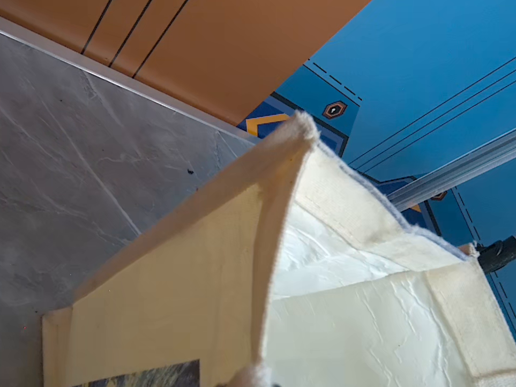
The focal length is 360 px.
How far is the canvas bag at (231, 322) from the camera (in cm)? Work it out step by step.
Real size ~ 34.3 cm
Opposite edges: (43, 322), (504, 322)
Size in the image = 504 - 43 = 461 px
Distance from the camera = focal length * real size / size in the image = 360 * 34.3 / 461 = 26.8 cm
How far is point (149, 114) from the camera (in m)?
0.488
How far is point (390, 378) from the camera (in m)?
0.246
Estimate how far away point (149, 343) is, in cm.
15.4
